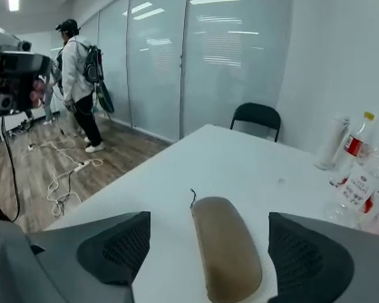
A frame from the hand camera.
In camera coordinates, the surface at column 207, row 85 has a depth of 142.3cm.
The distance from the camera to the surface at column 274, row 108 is 113.4cm.
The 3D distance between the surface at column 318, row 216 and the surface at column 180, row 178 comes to 36.0cm.
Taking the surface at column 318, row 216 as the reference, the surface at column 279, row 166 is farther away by 17.1cm.
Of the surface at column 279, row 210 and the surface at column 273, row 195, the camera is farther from the surface at column 273, row 195.
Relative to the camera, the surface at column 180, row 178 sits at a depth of 35.2cm.
